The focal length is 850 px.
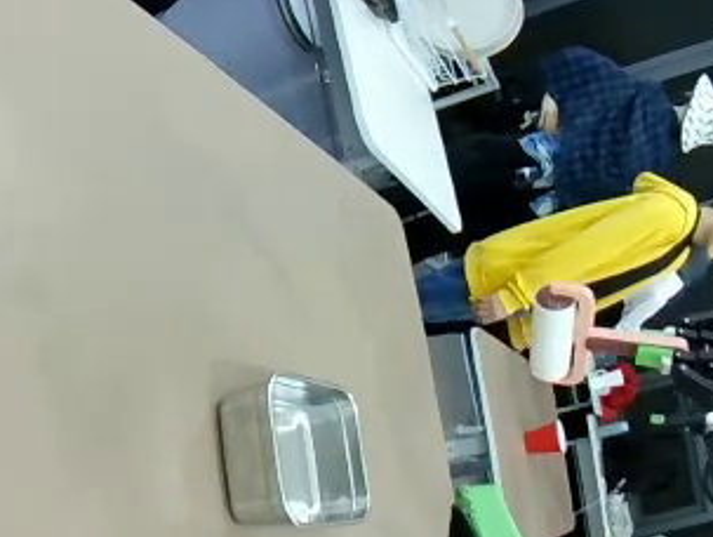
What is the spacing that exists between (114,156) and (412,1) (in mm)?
1496

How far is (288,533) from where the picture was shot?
73.4 cm

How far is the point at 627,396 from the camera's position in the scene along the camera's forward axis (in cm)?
438.7

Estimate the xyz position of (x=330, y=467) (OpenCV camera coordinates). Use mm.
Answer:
(-22, 189, 800)

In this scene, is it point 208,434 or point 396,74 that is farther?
point 396,74

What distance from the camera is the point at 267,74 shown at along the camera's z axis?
3.09 meters

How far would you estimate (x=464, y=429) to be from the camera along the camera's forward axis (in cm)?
212.6

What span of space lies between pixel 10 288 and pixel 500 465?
5.936 feet

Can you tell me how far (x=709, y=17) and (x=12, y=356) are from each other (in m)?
5.06

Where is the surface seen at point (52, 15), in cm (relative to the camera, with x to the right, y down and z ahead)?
(-22.7, -19.6, 60.6)

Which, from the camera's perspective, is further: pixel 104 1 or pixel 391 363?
pixel 391 363

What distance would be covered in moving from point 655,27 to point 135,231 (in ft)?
15.93

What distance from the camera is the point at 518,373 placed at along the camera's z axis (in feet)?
8.47

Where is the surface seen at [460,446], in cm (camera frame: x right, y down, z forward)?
(26.8, 44.3, 212.1)

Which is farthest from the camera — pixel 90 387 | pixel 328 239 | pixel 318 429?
pixel 328 239

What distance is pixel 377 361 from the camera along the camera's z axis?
3.522 feet

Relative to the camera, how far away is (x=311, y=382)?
0.72 metres

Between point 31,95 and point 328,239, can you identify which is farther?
point 328,239

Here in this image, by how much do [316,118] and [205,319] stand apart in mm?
2880

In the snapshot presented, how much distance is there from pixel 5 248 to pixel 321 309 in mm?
491

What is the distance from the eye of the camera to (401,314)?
4.027ft

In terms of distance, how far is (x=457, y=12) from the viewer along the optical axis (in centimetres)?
201.0

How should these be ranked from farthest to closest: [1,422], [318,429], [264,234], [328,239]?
[328,239] > [264,234] > [318,429] > [1,422]
